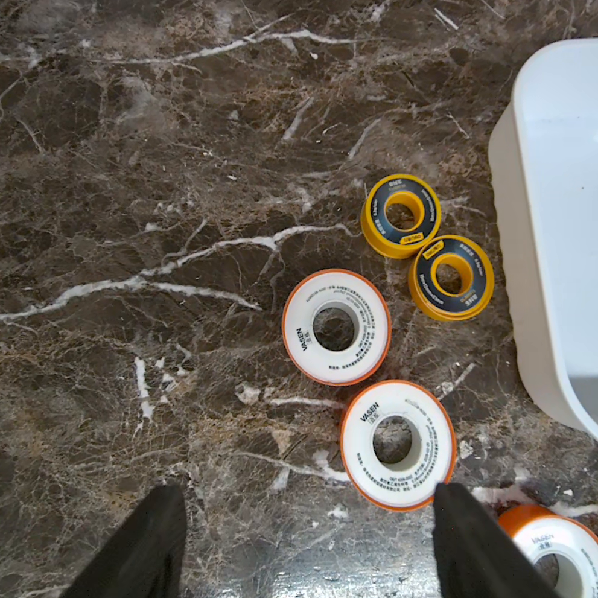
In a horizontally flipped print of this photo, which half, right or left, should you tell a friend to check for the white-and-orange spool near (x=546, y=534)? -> Left.
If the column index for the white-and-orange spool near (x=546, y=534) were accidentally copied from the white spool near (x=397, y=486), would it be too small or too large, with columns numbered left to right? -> Too small.
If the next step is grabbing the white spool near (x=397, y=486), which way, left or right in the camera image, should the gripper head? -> Right.
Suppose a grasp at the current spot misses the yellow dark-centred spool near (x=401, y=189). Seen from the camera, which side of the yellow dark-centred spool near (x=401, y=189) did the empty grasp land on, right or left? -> Left.
